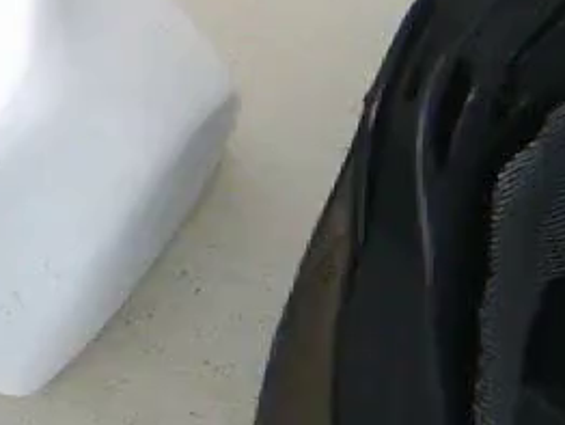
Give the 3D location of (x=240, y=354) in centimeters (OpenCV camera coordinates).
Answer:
(-1.3, 4.4, 33.2)

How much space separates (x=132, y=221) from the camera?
11.49 inches

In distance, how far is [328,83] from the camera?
14.39 inches

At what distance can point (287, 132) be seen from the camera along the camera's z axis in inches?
14.12

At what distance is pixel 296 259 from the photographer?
34.3 centimetres

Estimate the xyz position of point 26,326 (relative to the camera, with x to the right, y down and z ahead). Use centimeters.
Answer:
(-6.9, 3.1, 28.5)

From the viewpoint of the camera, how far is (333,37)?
0.37 m

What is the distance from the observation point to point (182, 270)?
1.119ft

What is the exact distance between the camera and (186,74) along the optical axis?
11.86 inches

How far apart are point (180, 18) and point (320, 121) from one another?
69mm

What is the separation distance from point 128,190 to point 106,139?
0.61 inches

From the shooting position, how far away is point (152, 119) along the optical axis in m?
0.29

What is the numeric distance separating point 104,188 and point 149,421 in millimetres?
81

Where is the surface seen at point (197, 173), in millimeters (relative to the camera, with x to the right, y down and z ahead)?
(-26, -12, 319)

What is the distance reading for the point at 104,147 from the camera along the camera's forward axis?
283 millimetres
